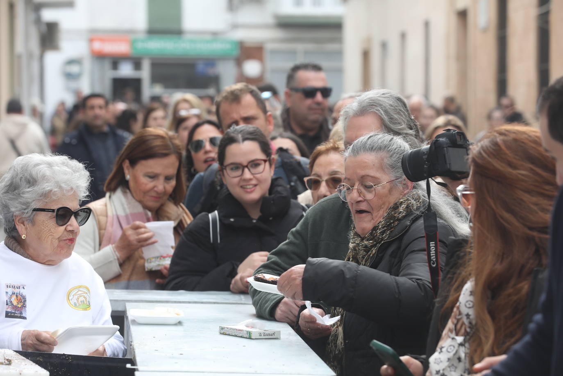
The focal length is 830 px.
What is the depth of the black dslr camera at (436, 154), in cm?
325.4
